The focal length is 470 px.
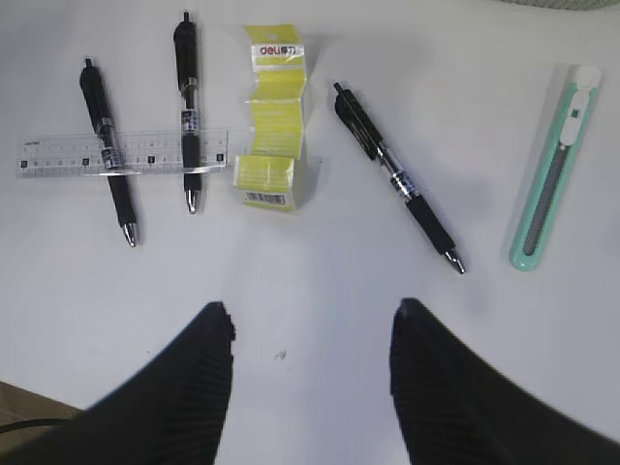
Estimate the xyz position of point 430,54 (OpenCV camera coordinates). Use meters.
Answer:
(0.078, -0.104, 0.313)

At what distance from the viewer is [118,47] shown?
0.361 meters

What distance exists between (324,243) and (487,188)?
108 millimetres

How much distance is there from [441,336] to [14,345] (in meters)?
0.356

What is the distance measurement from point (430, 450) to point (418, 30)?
0.286 m

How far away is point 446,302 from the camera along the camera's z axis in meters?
0.292

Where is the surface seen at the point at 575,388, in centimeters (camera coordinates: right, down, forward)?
(15.0, 9.9, 27.2)

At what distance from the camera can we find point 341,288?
305 millimetres

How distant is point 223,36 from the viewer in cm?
34.5

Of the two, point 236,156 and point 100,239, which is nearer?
point 236,156

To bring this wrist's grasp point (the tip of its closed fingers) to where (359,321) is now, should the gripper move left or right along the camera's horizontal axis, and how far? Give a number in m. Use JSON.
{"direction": "right", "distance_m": 0.032}

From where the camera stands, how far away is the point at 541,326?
0.280 metres

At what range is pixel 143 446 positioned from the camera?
6.3 cm

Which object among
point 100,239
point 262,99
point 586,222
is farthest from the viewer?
point 100,239

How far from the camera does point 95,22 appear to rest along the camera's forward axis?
368 millimetres

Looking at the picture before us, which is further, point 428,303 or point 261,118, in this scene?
point 261,118

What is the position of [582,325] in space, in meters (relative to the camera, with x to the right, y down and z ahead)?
(0.155, 0.064, 0.275)

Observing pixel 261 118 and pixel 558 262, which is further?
pixel 261 118

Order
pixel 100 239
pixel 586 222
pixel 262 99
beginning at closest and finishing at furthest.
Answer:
1. pixel 586 222
2. pixel 262 99
3. pixel 100 239

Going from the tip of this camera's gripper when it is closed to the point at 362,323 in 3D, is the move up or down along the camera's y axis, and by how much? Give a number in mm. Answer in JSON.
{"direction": "down", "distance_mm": 43}

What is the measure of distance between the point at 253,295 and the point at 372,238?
3.45 inches

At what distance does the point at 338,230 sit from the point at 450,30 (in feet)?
0.490

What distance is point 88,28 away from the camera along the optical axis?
0.368 m

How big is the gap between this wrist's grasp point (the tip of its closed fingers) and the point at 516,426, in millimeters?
62

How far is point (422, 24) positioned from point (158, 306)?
261mm

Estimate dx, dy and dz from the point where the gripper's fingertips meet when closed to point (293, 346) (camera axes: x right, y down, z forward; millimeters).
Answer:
(-11, 60, 186)

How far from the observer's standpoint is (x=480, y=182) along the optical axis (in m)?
0.297
